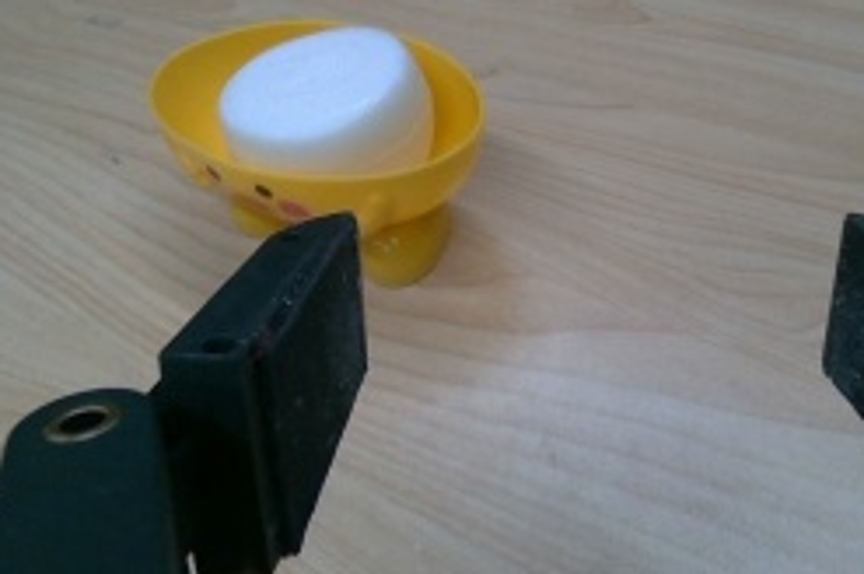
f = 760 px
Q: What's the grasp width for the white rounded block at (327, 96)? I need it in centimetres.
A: 6.5 cm
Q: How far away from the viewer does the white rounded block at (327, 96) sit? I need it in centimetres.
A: 23.0 cm
